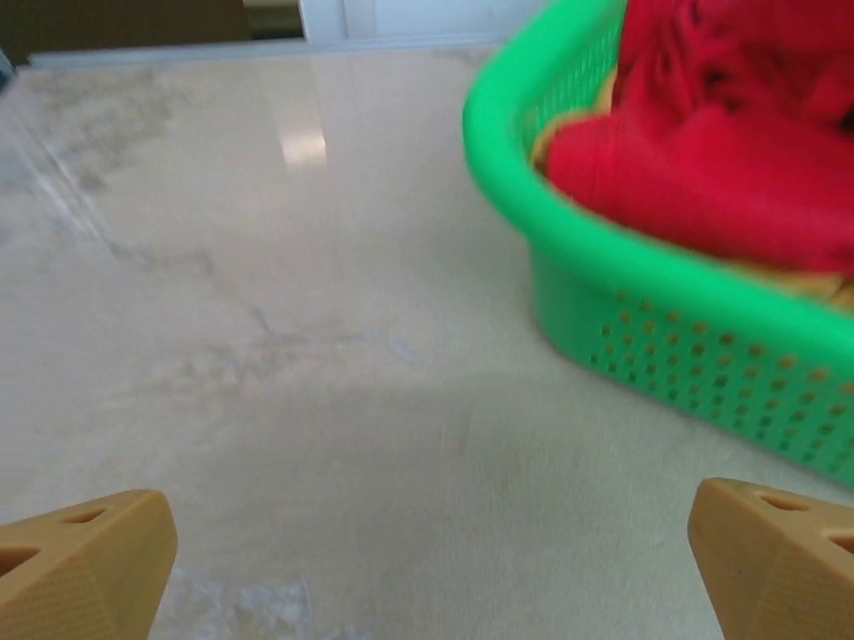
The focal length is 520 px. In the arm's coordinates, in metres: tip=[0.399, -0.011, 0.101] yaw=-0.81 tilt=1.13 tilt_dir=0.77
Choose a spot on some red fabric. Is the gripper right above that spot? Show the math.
Red fabric: pixel (718, 156)
Spot straight below the gripper: (429, 599)
Error right in the image ≈ 0.090 m
Error up in the image ≈ 0.108 m
Image right, in the arm's axes = (cos(yaw), sin(yaw)) = (cos(-0.81), sin(-0.81)) = (0.689, -0.724)
Image up, in the arm's axes = (-sin(yaw), cos(yaw)) = (0.724, 0.689)
Move = error right · image right + error up · image up = 0.090 · (0.689, -0.724) + 0.108 · (0.724, 0.689) = (0.140, 0.009) m
Goal = tip + move = (0.399, -0.011) + (0.140, 0.009) = (0.539, -0.002) m
Length of the move = √(0.140² + 0.009²) = 0.140 m
Lined up (within 0.02 m)? 0.140 ≥ 0.02, so no
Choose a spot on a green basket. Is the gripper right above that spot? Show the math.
Green basket: pixel (751, 359)
Spot straight below the gripper: (429, 599)
Error right in the image ≈ 0.091 m
Error up in the image ≈ 0.050 m
Image right, in the arm's axes = (cos(yaw), sin(yaw)) = (cos(-0.81), sin(-0.81)) = (0.689, -0.724)
Image up, in the arm's axes = (-sin(yaw), cos(yaw)) = (0.724, 0.689)
Move = error right · image right + error up · image up = 0.091 · (0.689, -0.724) + 0.050 · (0.724, 0.689) = (0.099, -0.031) m
Goal = tip + move = (0.399, -0.011) + (0.099, -0.031) = (0.498, -0.042) m
Length of the move = √(0.099² + (-0.031)²) = 0.104 m
Lined up (within 0.02 m)? 0.104 ≥ 0.02, so no
